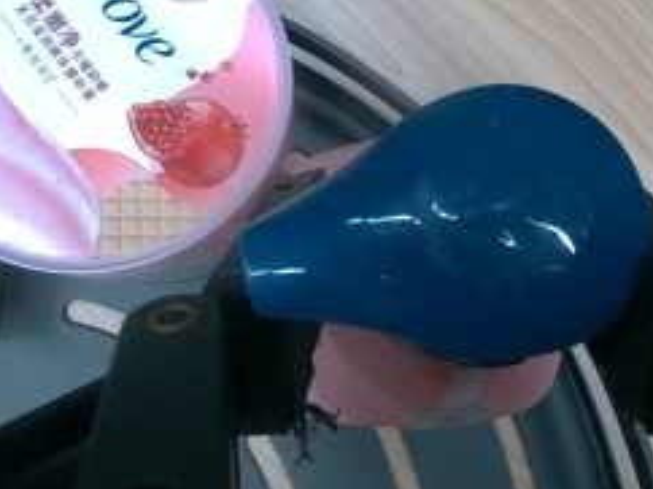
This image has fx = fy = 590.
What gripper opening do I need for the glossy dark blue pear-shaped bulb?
34 millimeters

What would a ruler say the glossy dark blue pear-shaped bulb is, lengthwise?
52 millimeters

